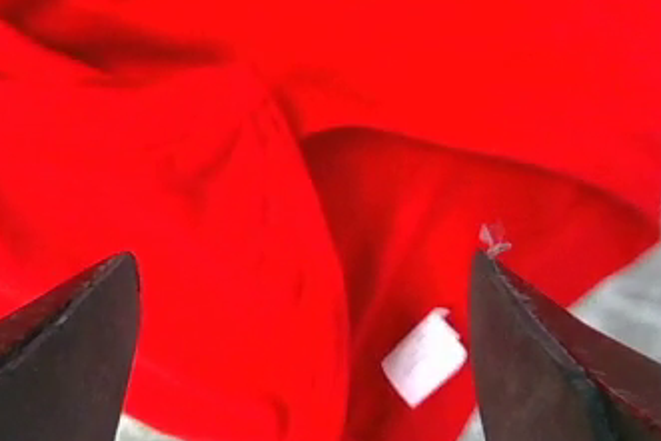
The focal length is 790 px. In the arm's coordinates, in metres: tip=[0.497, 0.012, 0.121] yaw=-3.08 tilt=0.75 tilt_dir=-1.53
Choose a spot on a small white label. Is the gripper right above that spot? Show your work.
Small white label: at (426, 356)
Where the gripper would land: (308, 199)
Offset right in the picture ≈ 0.039 m
Offset up in the picture ≈ -0.055 m
Picture right, in the arm's axes = (cos(yaw), sin(yaw)) = (cos(-3.08), sin(-3.08)) = (-0.998, -0.062)
Picture up, in the arm's axes = (-sin(yaw), cos(yaw)) = (0.062, -0.998)
Move = offset right × picture right + offset up × picture up = 0.039 × (-0.998, -0.062) + (-0.055) × (0.062, -0.998) = (-0.042, 0.052) m
New position = tip + move = (0.497, 0.012) + (-0.042, 0.052) = (0.455, 0.064) m
Distance to move = √((-0.042)² + 0.052²) = 0.067 m
Lined up (within 0.02 m)? 0.067 ≥ 0.02, so no
